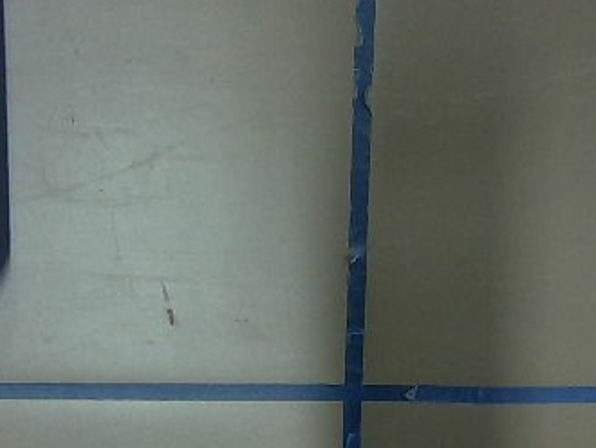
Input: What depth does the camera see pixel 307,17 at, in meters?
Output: 0.428 m
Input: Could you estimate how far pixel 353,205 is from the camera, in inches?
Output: 17.7 in
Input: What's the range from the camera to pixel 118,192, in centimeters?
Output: 44.6 cm
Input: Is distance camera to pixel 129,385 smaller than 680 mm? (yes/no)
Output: yes
